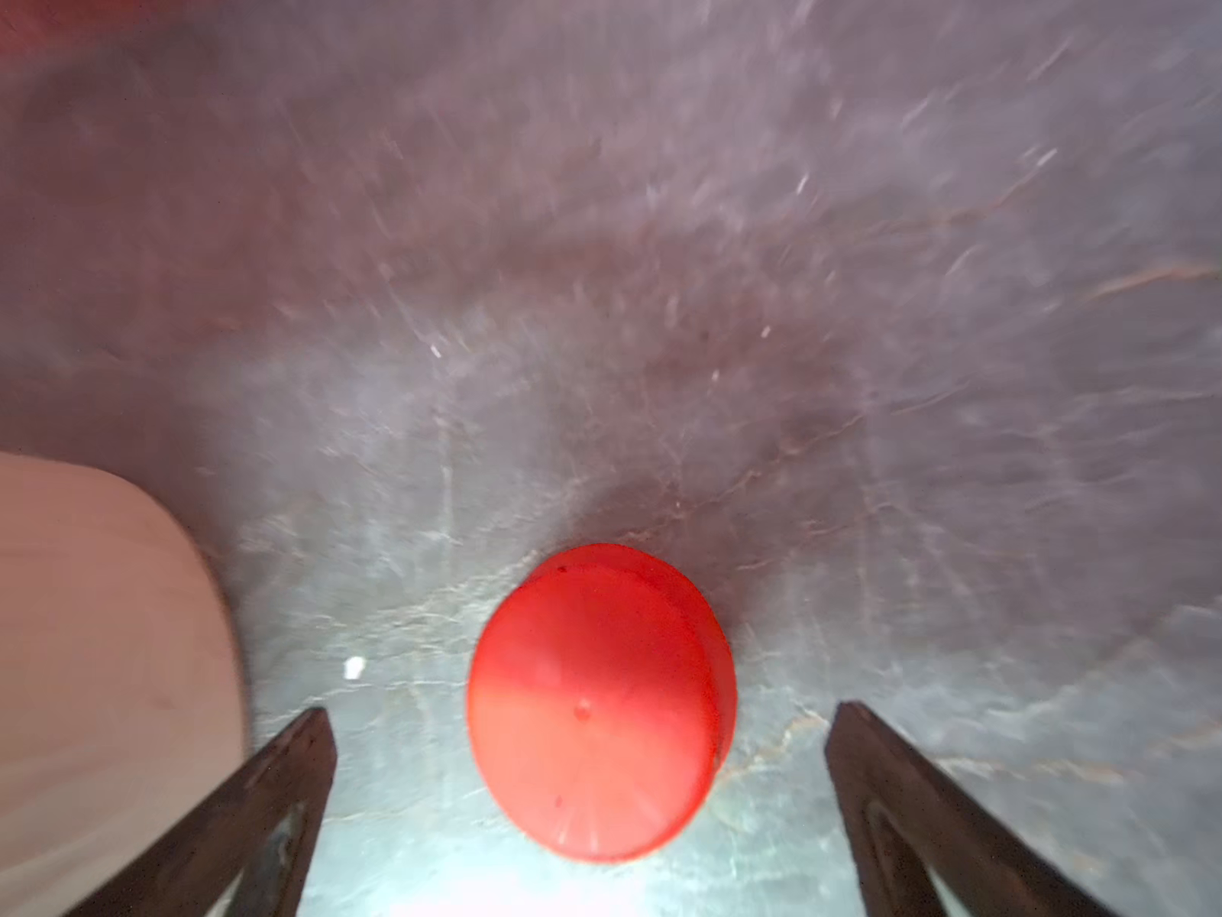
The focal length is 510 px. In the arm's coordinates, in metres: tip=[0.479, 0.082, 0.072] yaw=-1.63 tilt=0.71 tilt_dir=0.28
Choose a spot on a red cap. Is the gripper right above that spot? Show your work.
Red cap: pixel (598, 706)
Spot straight below the gripper: (613, 701)
Offset right in the picture ≈ -0.004 m
Offset up in the picture ≈ -0.001 m
Picture right, in the arm's axes = (cos(yaw), sin(yaw)) = (cos(-1.63), sin(-1.63)) = (-0.059, -0.998)
Picture up, in the arm's axes = (-sin(yaw), cos(yaw)) = (0.998, -0.059)
Move = offset right × picture right + offset up × picture up = -0.004 × (-0.059, -0.998) + (-0.001) × (0.998, -0.059) = (-0.001, 0.004) m
Goal = tip + move = (0.479, 0.082) + (-0.001, 0.004) = (0.478, 0.086) m
Length of the move = √((-0.001)² + 0.004²) = 0.004 m
Lined up (within 0.02 m)? 0.004 < 0.02, so yes
